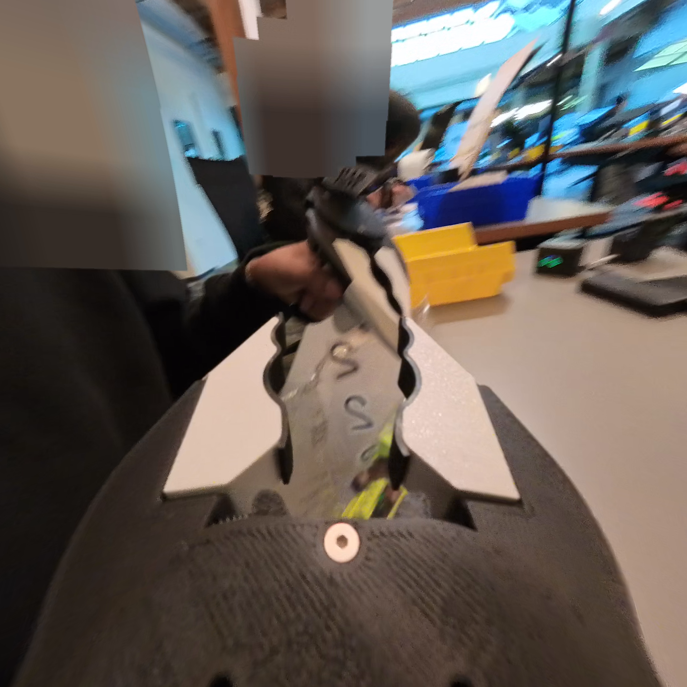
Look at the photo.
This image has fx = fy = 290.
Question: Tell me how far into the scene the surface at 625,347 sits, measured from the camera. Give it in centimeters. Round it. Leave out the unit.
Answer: 37

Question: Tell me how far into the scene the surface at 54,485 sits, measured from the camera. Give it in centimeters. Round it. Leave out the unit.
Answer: 18

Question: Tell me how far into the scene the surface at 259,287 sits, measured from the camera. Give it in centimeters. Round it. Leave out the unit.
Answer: 30

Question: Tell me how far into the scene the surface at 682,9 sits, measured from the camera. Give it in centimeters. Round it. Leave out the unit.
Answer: 409

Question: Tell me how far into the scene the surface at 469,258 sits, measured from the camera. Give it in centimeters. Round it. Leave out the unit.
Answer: 51

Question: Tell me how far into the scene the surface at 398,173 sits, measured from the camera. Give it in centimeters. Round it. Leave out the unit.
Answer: 224

